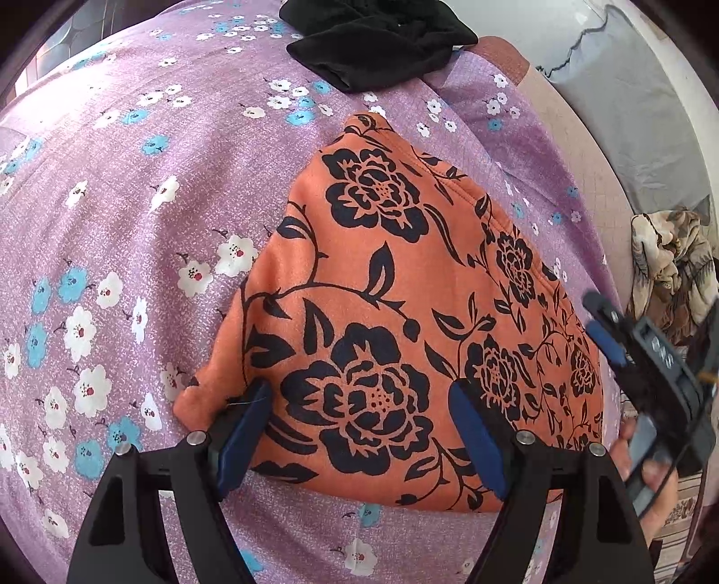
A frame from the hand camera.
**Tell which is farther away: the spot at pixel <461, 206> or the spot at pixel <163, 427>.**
The spot at pixel <461, 206>

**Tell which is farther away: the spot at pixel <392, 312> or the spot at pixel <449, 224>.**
The spot at pixel <449, 224>

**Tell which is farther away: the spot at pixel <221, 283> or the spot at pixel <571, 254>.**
The spot at pixel <571, 254>

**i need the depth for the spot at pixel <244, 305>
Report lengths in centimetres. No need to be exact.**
13 centimeters

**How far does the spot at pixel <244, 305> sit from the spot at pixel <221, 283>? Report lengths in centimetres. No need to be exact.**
4 centimeters

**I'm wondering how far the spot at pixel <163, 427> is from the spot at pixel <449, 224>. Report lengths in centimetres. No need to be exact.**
25 centimeters

